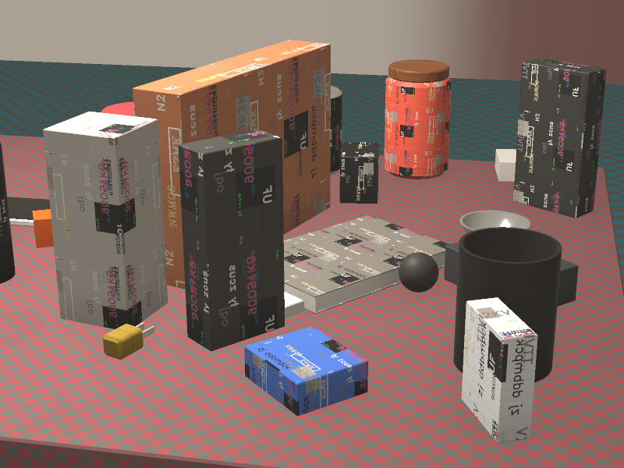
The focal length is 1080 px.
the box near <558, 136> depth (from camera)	126.4 cm.
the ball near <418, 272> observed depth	105.0 cm.
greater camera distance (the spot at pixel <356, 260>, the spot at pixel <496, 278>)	The spot at pixel <356, 260>.
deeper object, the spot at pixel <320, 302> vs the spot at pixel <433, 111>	The spot at pixel <433, 111>.
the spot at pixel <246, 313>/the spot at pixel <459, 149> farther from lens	The spot at pixel <459, 149>.
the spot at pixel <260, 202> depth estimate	94.1 cm.
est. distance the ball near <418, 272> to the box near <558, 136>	32.1 cm.
